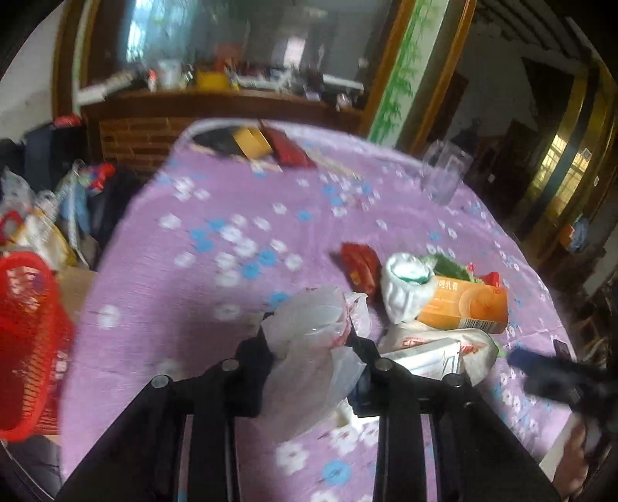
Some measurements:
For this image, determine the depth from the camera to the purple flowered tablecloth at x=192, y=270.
The purple flowered tablecloth at x=192, y=270 sits about 8.7 inches away.
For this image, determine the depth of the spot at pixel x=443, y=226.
The spot at pixel x=443, y=226 sits about 17.4 inches away.
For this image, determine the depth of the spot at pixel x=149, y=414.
The spot at pixel x=149, y=414 sits about 1.9 inches away.
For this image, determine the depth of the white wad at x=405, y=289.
The white wad at x=405, y=289 sits about 8.0 inches away.
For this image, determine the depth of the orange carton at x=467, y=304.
The orange carton at x=467, y=304 sits about 8.0 inches away.
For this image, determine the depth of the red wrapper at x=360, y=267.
The red wrapper at x=360, y=267 sits about 9.5 inches away.
